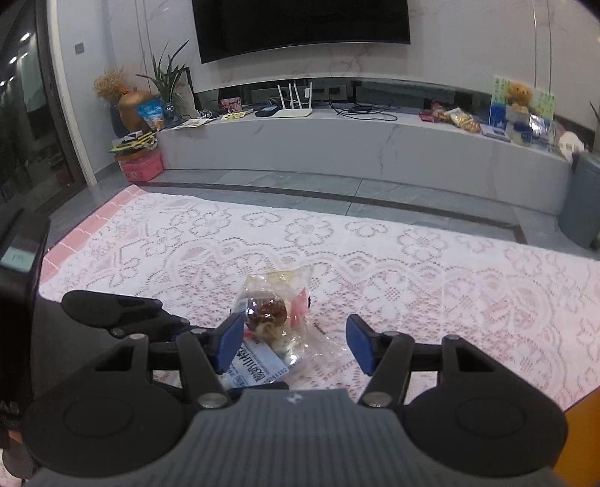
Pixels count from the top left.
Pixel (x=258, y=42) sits 1.196 meters from the camera.
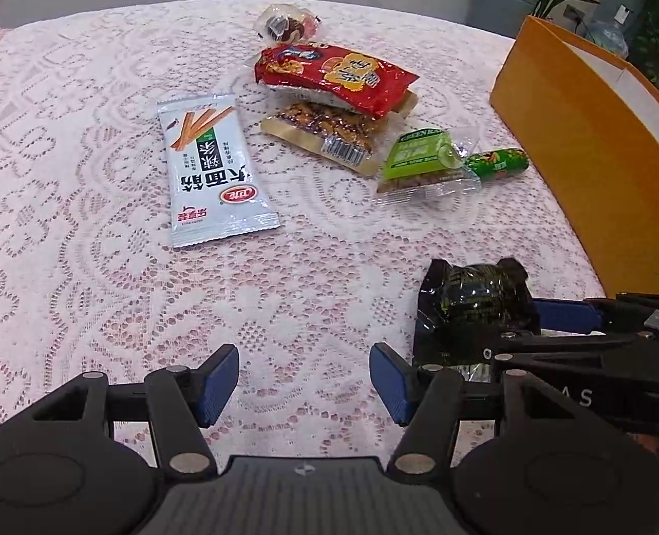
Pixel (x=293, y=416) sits 0.175 meters from the camera.
